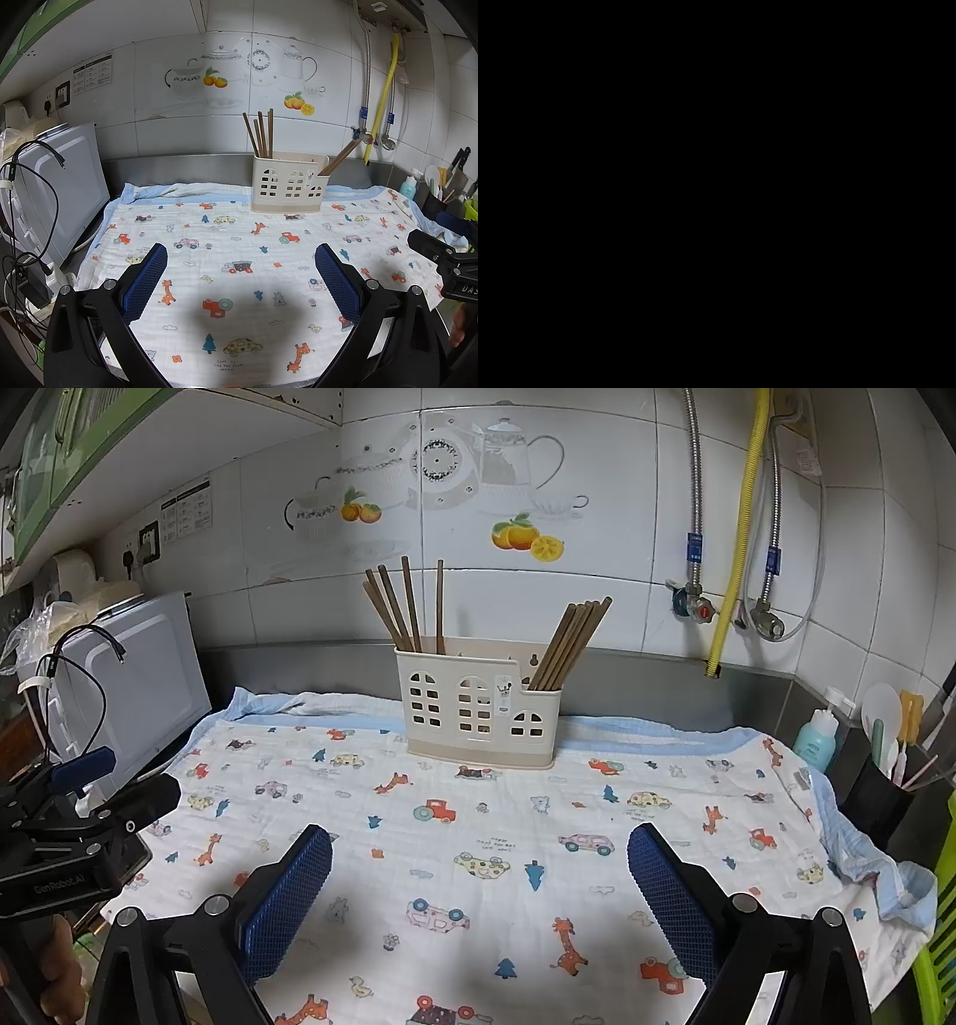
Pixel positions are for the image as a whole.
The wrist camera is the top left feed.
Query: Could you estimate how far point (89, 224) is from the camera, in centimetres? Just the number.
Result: 36.5
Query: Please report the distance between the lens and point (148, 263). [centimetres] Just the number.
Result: 8.1
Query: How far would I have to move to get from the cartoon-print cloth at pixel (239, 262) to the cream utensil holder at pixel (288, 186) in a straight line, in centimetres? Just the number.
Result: 21.2
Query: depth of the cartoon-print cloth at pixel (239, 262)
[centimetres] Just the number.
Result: 32.1
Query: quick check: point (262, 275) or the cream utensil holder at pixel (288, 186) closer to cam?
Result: point (262, 275)
